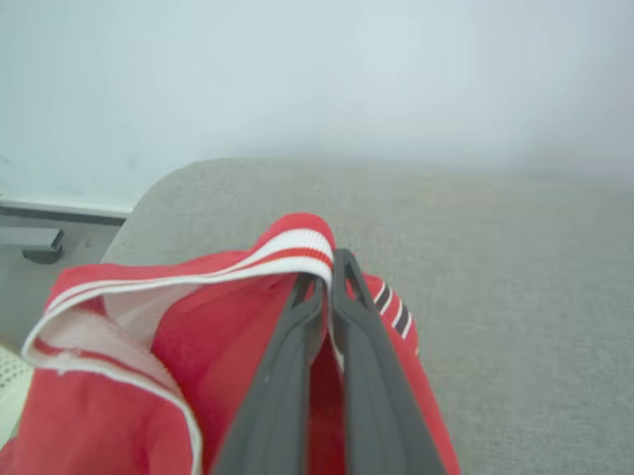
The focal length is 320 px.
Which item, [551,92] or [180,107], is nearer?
[551,92]

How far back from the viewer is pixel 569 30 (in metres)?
0.306

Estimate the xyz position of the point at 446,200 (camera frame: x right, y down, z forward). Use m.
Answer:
(0.128, -0.036, 0.312)

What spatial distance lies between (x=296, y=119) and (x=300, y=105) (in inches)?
0.80

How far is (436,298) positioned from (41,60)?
1.785 feet

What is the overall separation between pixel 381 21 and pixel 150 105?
311mm

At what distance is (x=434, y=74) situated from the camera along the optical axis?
1.174ft

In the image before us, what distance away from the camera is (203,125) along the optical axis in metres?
0.449

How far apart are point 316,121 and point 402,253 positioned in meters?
0.236

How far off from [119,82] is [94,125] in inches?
3.90

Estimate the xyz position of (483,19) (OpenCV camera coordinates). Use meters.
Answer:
(0.163, -0.215, 0.312)

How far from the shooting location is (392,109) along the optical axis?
39.4 centimetres

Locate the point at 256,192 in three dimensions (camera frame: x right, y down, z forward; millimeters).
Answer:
(-59, -45, 323)

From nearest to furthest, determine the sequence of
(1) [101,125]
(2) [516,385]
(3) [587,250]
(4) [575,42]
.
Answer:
1. (2) [516,385]
2. (3) [587,250]
3. (4) [575,42]
4. (1) [101,125]

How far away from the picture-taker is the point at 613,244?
27.4 cm

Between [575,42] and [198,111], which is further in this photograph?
[198,111]

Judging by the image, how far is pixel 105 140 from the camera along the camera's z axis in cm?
49.3

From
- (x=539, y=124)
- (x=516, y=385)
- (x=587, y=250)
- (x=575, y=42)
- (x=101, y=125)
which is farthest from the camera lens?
(x=101, y=125)

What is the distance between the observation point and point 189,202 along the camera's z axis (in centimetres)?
32.0

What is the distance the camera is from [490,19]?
311mm

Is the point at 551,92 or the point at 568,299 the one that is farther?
the point at 551,92

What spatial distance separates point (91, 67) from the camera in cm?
40.5

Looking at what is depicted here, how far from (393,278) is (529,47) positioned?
287 mm
